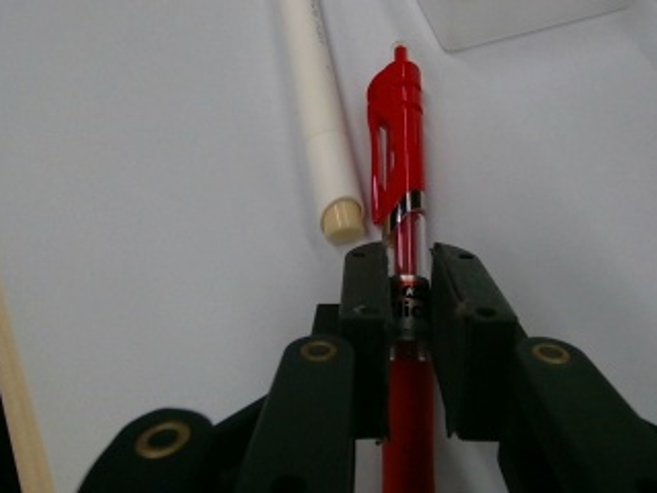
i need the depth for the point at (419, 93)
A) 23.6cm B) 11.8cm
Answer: B
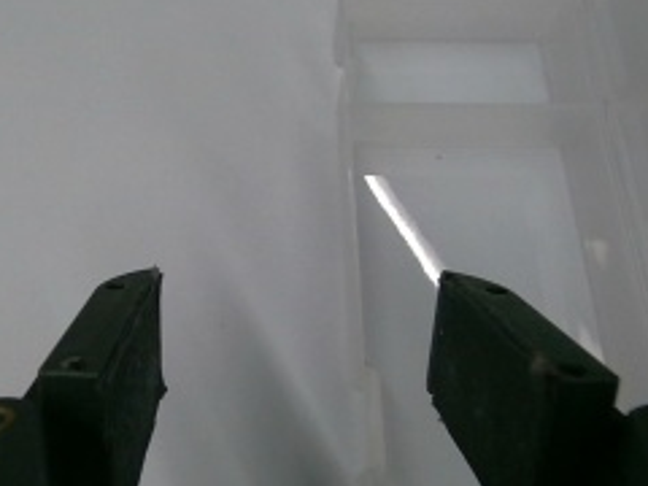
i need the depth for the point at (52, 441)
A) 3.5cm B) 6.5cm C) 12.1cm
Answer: B
